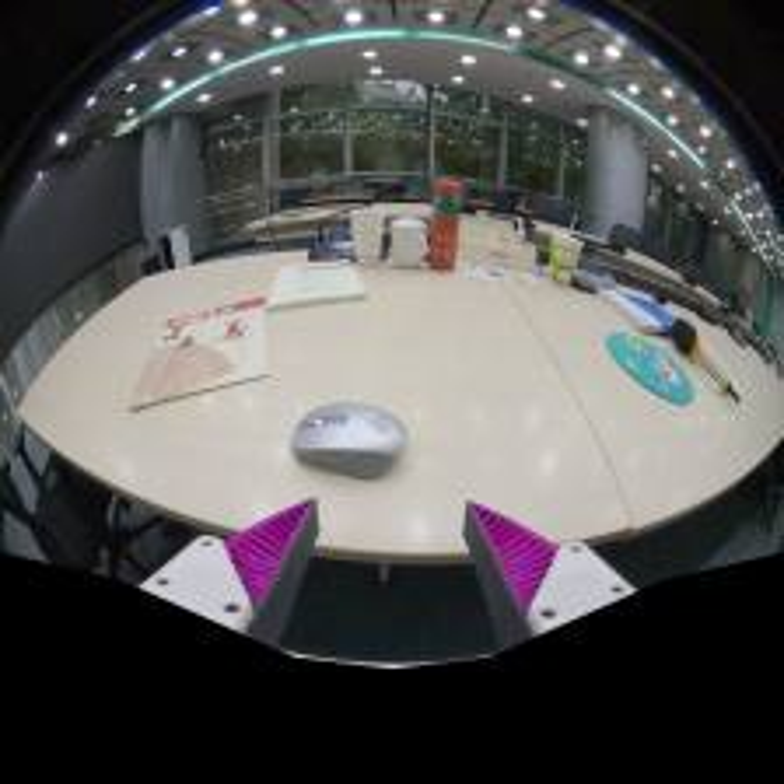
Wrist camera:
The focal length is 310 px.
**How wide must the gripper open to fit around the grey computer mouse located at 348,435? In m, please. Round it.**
0.06 meters.

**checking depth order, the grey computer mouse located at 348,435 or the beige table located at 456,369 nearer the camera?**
The grey computer mouse.

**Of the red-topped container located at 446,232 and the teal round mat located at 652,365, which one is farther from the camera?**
The red-topped container.

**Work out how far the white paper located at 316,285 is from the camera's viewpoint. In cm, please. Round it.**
57 centimeters.

